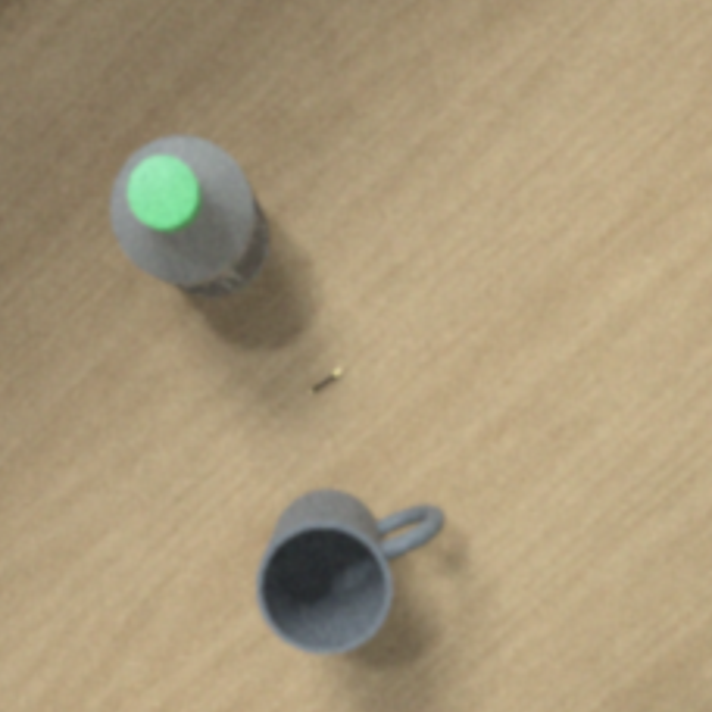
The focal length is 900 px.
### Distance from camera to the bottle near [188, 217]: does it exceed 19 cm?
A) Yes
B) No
A

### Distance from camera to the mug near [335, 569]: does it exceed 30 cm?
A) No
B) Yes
B

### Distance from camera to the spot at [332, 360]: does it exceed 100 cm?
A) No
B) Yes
A

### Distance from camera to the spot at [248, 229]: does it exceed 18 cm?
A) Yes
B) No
A

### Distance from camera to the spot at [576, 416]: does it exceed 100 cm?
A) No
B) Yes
A

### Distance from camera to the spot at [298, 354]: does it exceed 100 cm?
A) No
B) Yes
A

